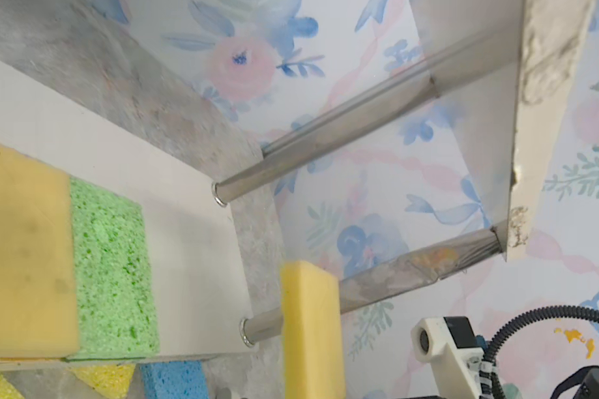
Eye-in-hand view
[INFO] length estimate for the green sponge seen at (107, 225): 11.4 cm.
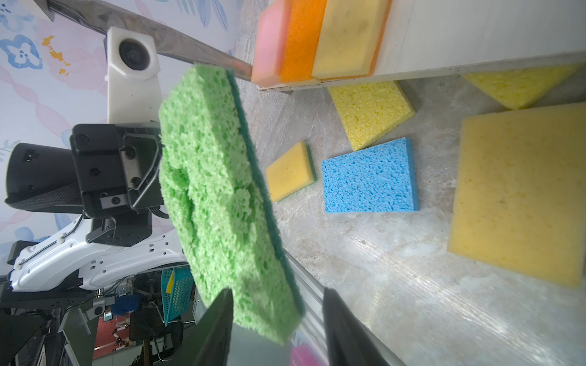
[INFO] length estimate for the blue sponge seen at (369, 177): 12.1 cm.
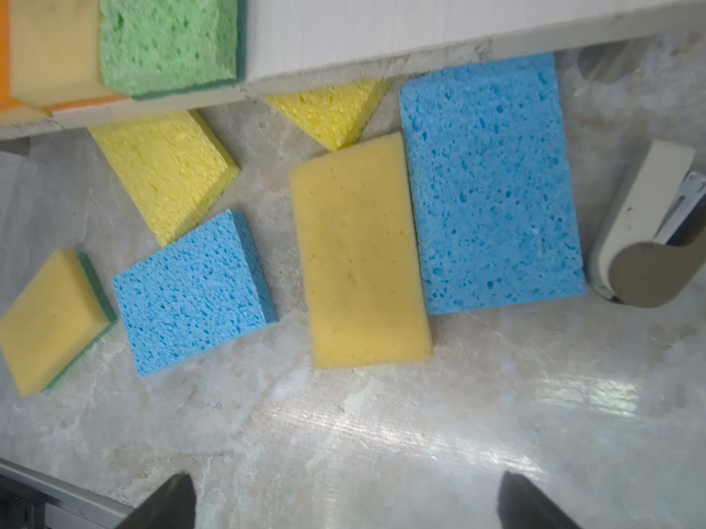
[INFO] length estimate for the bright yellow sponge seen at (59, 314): 11.2 cm.
